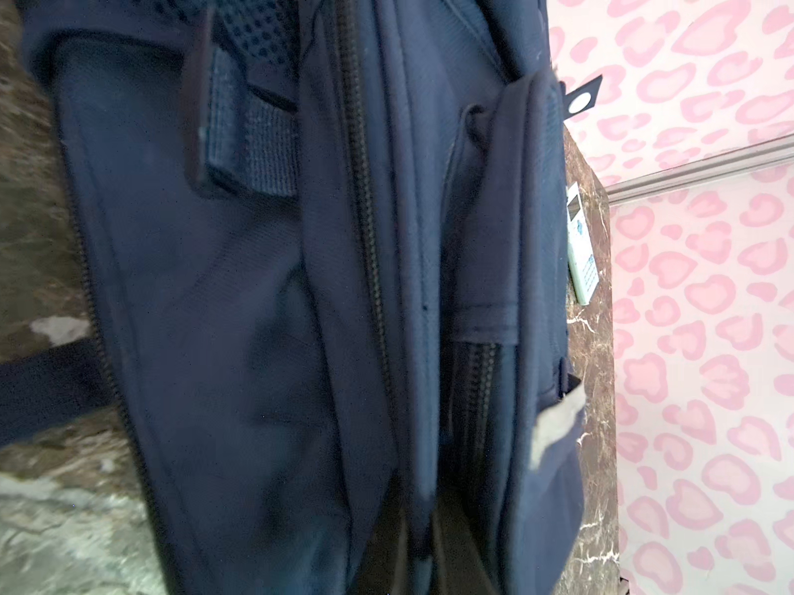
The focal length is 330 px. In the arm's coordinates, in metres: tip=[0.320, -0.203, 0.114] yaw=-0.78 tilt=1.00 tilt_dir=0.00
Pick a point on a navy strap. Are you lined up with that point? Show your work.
Navy strap: at (28, 395)
Where the gripper would land if lowered vertically: (419, 484)
Offset right in the image ~ -0.078 m
Offset up in the image ~ 0.021 m
Image right, in the arm's axes = (cos(yaw), sin(yaw)) = (cos(-0.78), sin(-0.78)) = (0.711, -0.703)
Image up, in the arm's axes = (-sin(yaw), cos(yaw)) = (0.703, 0.711)
Move = offset right * image right + offset up * image up = -0.078 * (0.711, -0.703) + 0.021 * (0.703, 0.711) = (-0.041, 0.070) m
Target = tip + move = (0.320, -0.203) + (-0.041, 0.070) = (0.279, -0.133) m
Distance to move = sqrt((-0.041)**2 + 0.070**2) = 0.081 m
Lined up (within 0.02 m)? 0.081 >= 0.02, so no
